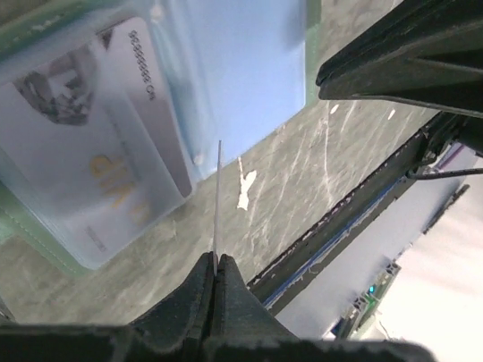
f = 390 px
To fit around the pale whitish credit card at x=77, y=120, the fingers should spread 6.1 centimeters.
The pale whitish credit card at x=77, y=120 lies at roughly 11.8 centimeters from the camera.
